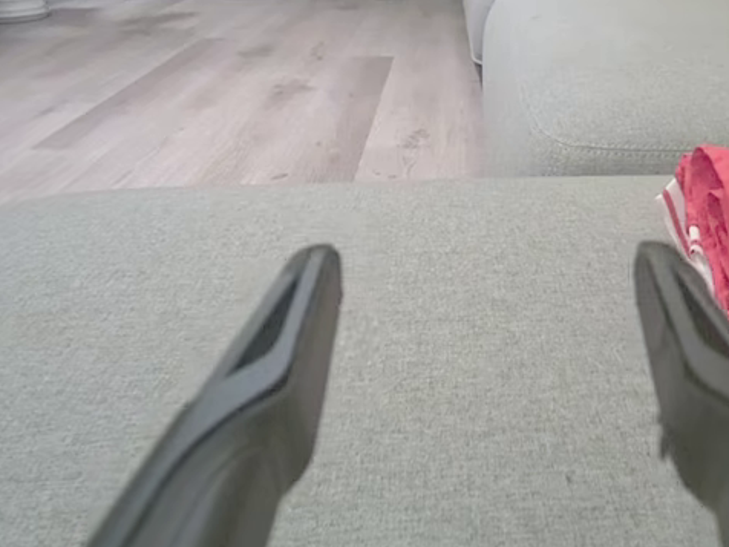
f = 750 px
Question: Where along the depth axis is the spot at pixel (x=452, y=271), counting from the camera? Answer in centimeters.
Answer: The spot at pixel (x=452, y=271) sits about 35.1 cm away.

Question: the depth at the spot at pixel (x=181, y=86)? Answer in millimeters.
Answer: I'd estimate 2120 mm.

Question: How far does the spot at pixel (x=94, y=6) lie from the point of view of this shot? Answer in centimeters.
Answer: 335.0 cm, roughly.

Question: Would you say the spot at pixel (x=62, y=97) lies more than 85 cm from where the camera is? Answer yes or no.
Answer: yes

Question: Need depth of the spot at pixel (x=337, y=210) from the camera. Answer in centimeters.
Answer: 43.6 cm or so.

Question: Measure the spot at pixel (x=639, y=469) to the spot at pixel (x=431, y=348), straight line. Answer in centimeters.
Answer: I get 9.5 cm.

